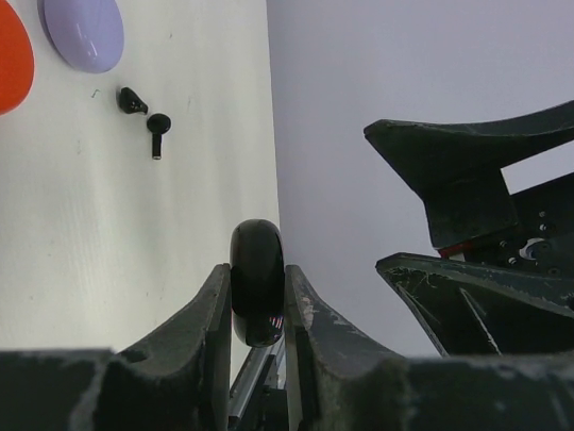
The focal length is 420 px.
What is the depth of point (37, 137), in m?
0.19
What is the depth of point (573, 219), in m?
0.22
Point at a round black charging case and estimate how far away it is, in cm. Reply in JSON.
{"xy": [258, 283], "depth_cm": 14.0}
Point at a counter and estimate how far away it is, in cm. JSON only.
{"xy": [46, 229], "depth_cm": 19.9}
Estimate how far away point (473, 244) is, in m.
0.24
